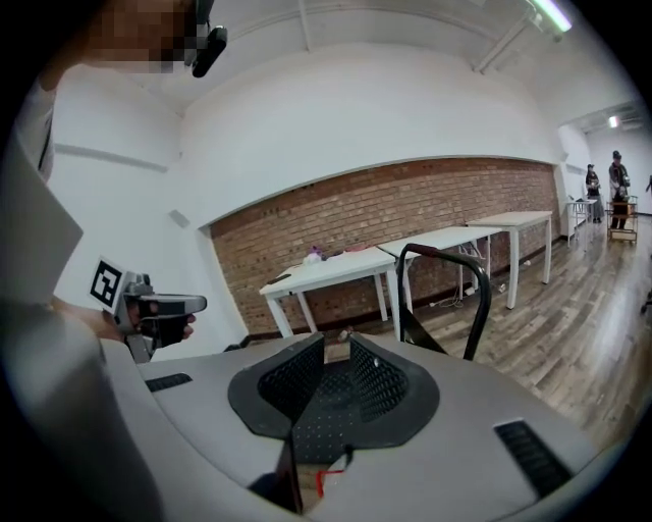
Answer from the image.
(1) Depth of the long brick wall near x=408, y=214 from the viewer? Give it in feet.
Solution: Around 4.2 ft.
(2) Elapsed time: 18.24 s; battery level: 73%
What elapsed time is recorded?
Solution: 18.24 s
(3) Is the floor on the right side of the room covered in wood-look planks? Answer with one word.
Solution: Yes
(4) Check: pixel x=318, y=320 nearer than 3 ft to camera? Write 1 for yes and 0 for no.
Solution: 0
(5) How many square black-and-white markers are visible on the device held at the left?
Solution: There is one square black-and-white marker visible on the device.
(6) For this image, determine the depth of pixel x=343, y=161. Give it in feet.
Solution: 3.6 ft.
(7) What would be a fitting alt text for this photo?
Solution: A fisheye view of a bright room with white tables along a brick wall and a hand holding a device at the left.
